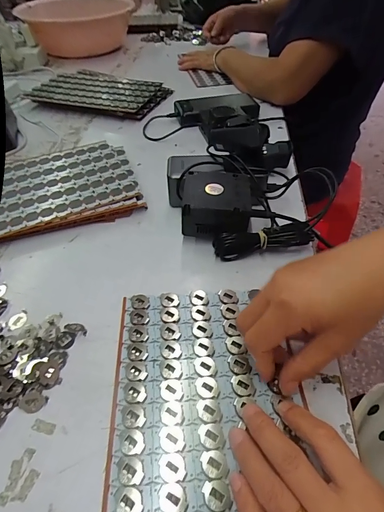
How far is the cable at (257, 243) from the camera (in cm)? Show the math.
Edge pixels: (213, 249), (313, 233)
Real size ≈ 11.6 cm
Apparent size = √((313 − 213)² + (249 − 233)²) = 101 px
Focal length ≈ 320 px
Distance from the camera = focal length × real size / apparent size = 320 × 11.6 / 101 = 36.8 cm
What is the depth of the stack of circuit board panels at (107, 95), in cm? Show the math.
Edge pixels: (23, 95), (172, 91)
Real size ≈ 32.7 cm
Apparent size = √((172 − 23)² + (95 − 91)²) = 149 px
Distance from the camera = focal length × real size / apparent size = 320 × 32.7 / 149 = 70.2 cm
